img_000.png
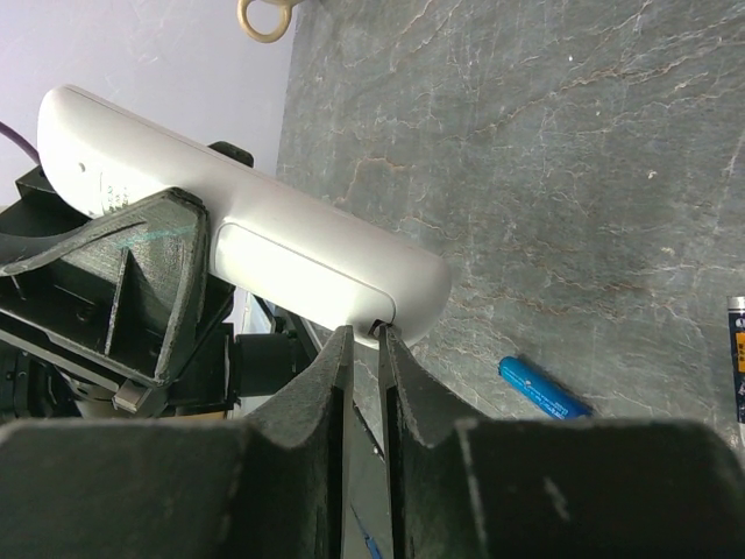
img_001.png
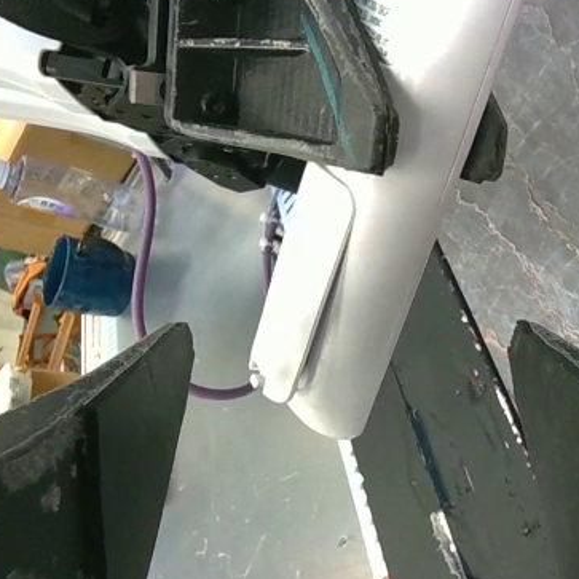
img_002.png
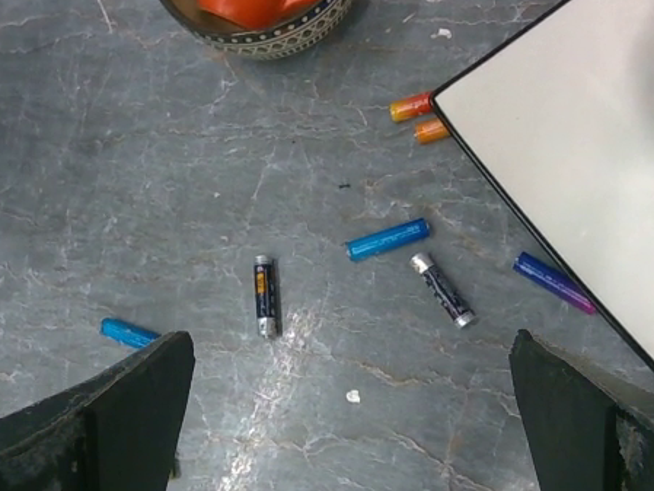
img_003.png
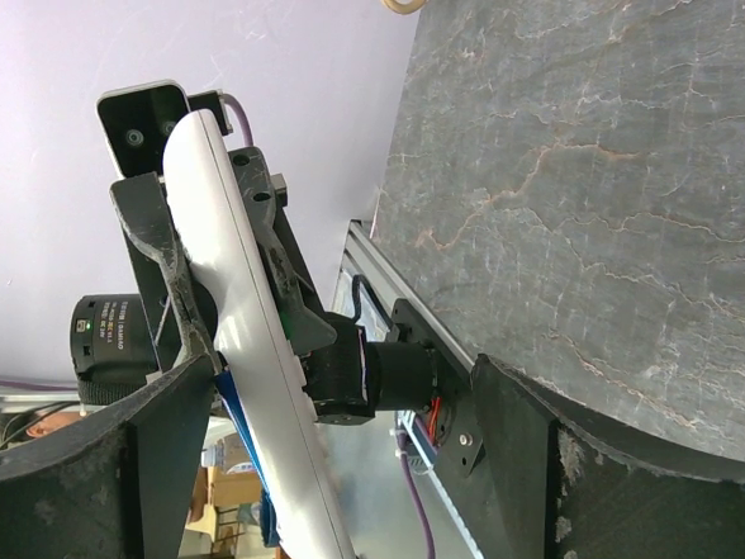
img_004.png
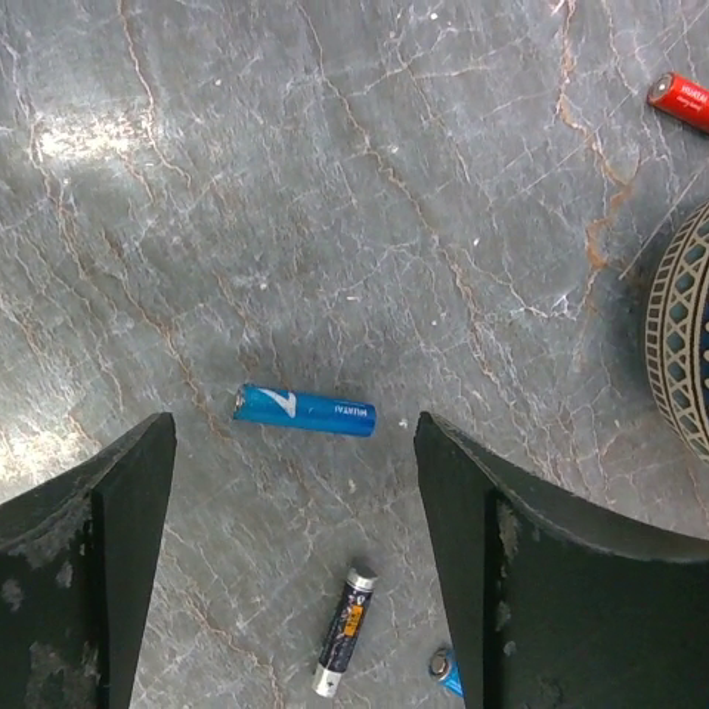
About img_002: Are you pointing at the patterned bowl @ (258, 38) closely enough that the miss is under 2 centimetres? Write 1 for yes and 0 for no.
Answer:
0
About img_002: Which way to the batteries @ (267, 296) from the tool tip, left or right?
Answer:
left
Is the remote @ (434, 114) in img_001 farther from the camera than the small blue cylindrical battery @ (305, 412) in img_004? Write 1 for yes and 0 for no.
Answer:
0
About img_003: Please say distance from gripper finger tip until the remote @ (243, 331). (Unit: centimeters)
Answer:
3.1
